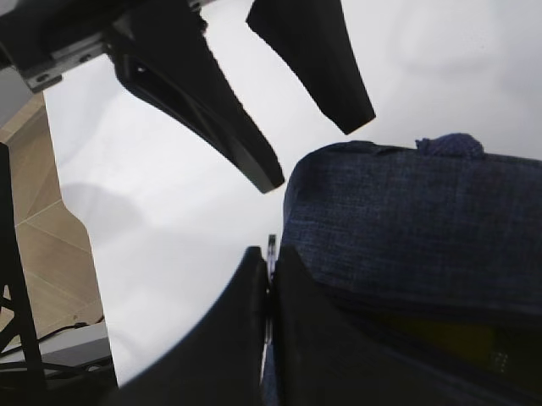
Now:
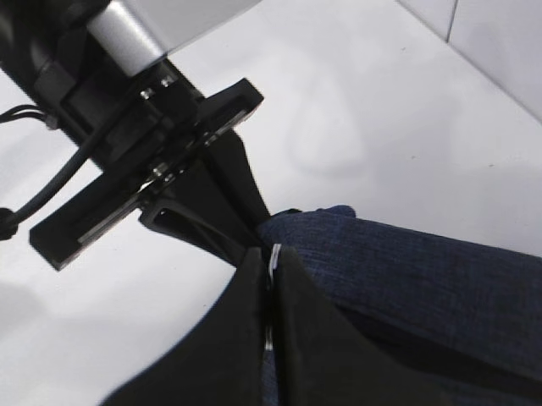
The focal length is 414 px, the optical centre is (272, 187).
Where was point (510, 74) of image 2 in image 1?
out of view
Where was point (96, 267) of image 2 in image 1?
[193, 183]
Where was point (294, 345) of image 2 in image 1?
on the gripper
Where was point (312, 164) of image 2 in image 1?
[435, 85]
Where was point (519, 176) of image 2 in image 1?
out of view
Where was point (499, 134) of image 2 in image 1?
out of view
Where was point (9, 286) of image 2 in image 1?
[114, 194]
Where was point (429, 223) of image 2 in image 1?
out of view
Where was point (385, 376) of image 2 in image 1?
on the gripper
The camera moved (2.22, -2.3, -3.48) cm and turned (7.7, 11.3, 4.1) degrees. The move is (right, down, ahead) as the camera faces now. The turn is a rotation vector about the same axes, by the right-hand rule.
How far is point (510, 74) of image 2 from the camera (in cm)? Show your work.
Match in image 1: out of view, so can't triangulate
Depth ≈ 39.2 cm
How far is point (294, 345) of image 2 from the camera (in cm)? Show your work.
Match in image 1: it moves with the camera, so can't triangulate
Depth ≈ 7.2 cm
